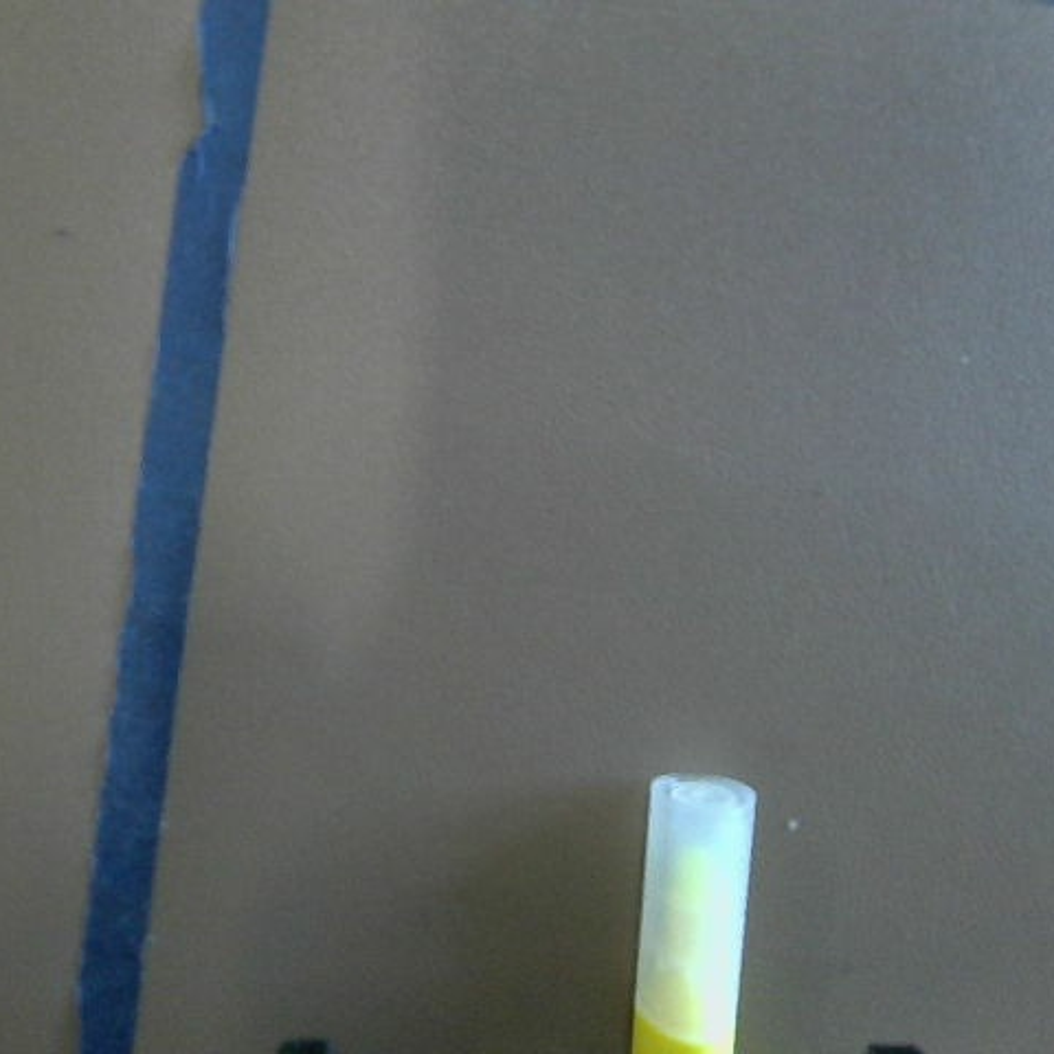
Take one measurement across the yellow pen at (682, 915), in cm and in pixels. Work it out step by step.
True size ~ 1.6 cm
Edge pixels: (643, 912), (743, 920)
Size in the image = sqrt((743 - 643)**2 + (920 - 912)**2) = 100 px
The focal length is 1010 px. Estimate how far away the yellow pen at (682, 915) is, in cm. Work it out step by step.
Depth = focal length * true size / size in the image = 1010 * 1.6 / 100 = 16.2 cm
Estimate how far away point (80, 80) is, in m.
0.149
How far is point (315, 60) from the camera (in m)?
0.150
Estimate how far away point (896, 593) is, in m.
0.158
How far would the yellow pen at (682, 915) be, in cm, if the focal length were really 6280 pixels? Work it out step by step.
Depth = focal length * true size / size in the image = 6280 * 1.6 / 100 = 100.5 cm
